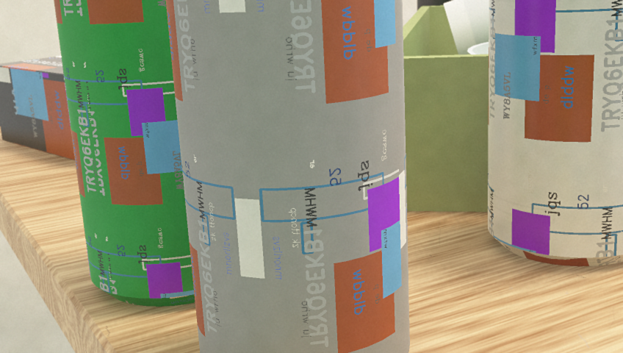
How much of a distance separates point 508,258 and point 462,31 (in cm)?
32.4

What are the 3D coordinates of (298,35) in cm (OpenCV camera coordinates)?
(-0.3, -3.5, 19.7)

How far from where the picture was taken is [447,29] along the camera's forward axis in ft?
2.401

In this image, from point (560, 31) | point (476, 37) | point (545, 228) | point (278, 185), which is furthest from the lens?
point (476, 37)

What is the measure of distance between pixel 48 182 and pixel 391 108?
0.329m

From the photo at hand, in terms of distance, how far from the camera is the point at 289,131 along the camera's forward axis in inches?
8.00

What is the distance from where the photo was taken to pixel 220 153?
8.28 inches

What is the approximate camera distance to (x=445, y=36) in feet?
2.407

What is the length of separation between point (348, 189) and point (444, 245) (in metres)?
0.148

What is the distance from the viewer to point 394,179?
223 mm

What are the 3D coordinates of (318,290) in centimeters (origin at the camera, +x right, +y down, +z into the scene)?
(0.2, 3.1, 21.5)

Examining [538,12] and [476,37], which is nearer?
[538,12]

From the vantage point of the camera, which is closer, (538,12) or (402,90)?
(402,90)

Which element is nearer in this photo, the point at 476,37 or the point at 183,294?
the point at 183,294

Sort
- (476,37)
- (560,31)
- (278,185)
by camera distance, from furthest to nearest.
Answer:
(476,37), (560,31), (278,185)

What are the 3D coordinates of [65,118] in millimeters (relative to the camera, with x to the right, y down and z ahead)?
(-163, -39, 533)

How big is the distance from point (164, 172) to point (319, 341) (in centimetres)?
9.5

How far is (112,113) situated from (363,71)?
0.359ft

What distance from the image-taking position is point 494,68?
32.0 centimetres

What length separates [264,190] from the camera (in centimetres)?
20.8

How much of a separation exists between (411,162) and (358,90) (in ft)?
0.613

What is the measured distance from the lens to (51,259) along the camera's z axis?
0.357m

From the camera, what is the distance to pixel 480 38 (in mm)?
616
